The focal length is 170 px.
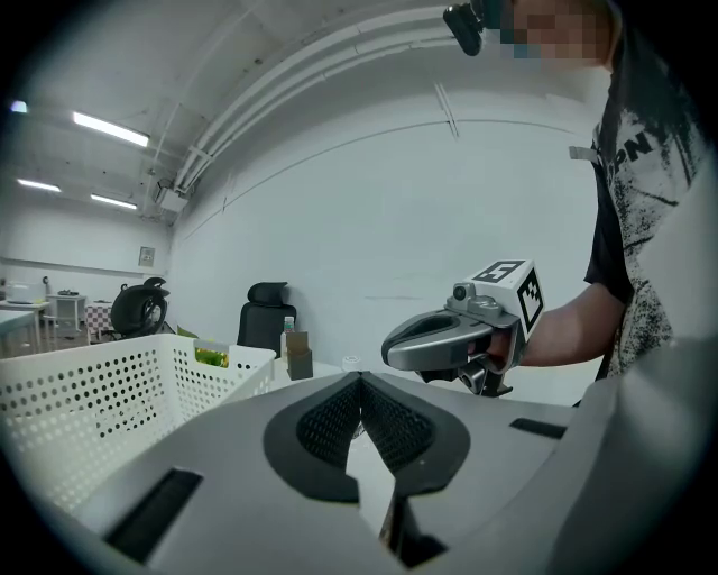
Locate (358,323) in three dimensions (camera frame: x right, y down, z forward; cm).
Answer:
(0.3, 18.6, 92.7)

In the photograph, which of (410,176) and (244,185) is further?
(244,185)

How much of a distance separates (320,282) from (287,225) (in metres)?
0.562

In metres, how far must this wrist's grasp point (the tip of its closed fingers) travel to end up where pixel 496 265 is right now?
0.205

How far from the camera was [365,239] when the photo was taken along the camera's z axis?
3.056 ft

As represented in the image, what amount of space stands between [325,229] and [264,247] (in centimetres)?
63.5

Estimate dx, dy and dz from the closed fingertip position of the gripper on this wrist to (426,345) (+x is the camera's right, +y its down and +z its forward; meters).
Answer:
(0.053, -0.005, 0.030)

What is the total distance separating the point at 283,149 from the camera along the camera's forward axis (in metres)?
1.322

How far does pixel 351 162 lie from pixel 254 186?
117.0cm

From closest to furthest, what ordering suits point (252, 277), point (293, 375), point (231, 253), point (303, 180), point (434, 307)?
1. point (293, 375)
2. point (434, 307)
3. point (303, 180)
4. point (252, 277)
5. point (231, 253)

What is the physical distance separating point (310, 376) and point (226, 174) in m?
3.042

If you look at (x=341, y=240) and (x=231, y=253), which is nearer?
(x=341, y=240)

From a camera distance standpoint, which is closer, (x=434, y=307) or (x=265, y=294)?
(x=434, y=307)

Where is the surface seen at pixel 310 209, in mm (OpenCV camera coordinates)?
(-337, -574, 1112)

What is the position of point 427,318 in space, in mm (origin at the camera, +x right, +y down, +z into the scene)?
(84, 34, 194)

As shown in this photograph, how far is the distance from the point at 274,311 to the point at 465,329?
1.102 metres

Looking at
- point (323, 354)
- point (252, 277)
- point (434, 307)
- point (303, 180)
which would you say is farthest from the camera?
point (252, 277)

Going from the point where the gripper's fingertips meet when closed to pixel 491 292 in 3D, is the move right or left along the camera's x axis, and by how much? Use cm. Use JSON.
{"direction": "right", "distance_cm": 13.7}

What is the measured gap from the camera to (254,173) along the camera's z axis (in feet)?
4.925

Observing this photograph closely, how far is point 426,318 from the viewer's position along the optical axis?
194mm

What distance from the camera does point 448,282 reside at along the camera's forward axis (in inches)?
29.44

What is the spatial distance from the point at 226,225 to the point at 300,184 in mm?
1233

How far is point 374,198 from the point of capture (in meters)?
0.920

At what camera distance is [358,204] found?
0.960 meters

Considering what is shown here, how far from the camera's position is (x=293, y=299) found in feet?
3.714

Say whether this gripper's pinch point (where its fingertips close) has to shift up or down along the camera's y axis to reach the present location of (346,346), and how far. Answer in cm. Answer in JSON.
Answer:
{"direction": "down", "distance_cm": 27.1}

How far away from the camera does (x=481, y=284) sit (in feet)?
0.558
